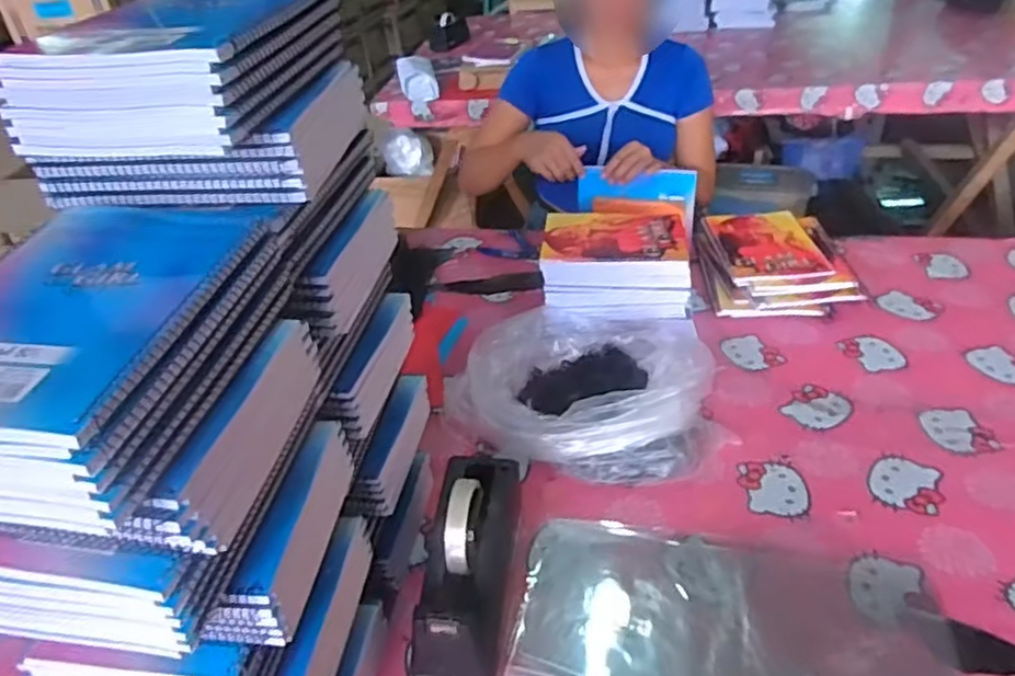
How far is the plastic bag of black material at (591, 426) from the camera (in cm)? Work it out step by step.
Edges: (445, 400), (710, 424)
True size ≈ 33.8 cm
Size in pixels = √((710 - 445)² + (424 - 400)²) = 266 px
Focal length ≈ 710 px
Distance from the camera = focal length × true size / size in pixels = 710 × 33.8 / 266 = 90.2 cm
